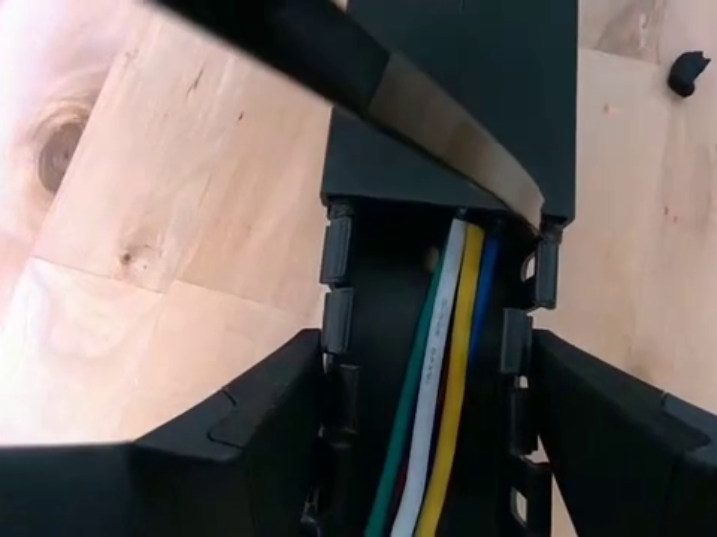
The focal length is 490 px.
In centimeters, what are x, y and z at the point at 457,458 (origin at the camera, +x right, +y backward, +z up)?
(2.0, -9.5, -3.8)

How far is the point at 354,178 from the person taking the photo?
9.4cm

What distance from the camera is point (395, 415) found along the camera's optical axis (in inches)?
3.71

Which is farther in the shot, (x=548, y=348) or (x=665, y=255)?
(x=665, y=255)

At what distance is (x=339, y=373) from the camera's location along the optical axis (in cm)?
9.2

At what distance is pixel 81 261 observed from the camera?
14.8 cm

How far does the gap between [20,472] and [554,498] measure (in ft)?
0.41

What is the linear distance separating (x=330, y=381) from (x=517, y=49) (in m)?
0.08

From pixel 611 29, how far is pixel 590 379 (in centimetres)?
13.2

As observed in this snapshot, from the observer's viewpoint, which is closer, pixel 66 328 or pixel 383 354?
pixel 383 354

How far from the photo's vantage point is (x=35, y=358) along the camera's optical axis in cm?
14.2

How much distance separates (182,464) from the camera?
4.5cm

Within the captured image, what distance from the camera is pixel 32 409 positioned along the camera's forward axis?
0.456ft

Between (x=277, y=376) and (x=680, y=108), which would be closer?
(x=277, y=376)

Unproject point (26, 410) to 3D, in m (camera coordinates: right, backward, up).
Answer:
(-0.092, -0.139, -0.040)

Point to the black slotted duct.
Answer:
(451, 90)

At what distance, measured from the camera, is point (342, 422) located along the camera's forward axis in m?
0.09

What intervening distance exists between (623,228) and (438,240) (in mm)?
75
